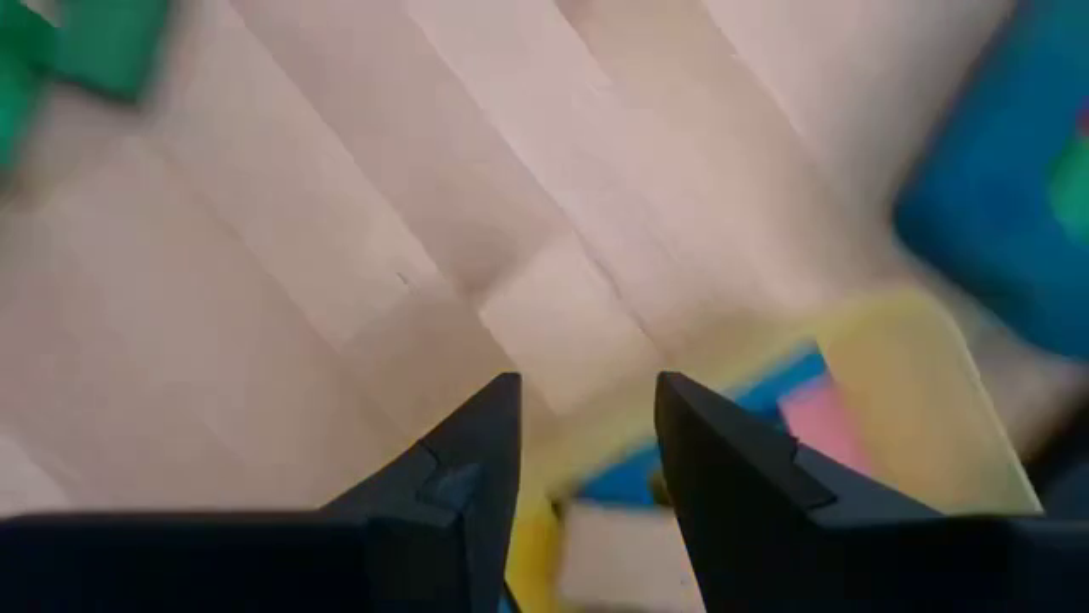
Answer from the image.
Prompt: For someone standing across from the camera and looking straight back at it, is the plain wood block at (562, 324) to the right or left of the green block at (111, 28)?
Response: left

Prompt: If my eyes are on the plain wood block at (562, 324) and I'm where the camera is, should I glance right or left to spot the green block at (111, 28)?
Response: left

